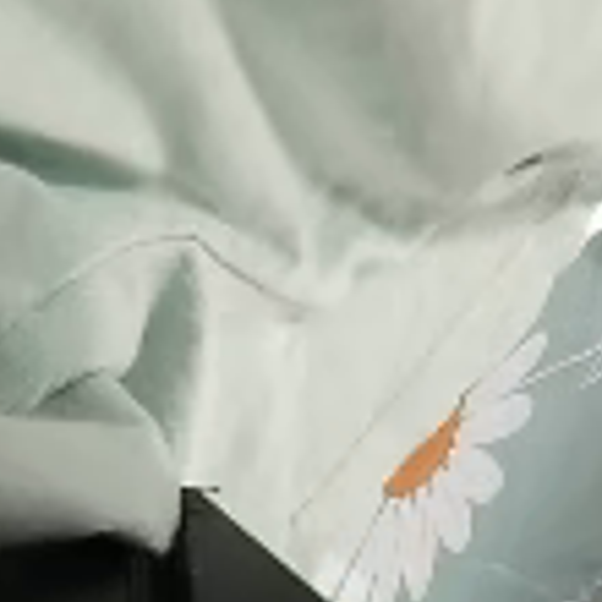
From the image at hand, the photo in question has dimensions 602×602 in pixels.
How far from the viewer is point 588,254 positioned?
1.235 feet

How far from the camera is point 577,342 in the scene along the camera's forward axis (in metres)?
0.394

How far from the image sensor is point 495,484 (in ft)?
1.266

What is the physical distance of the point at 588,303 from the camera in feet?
1.280

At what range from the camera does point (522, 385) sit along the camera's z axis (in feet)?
1.234
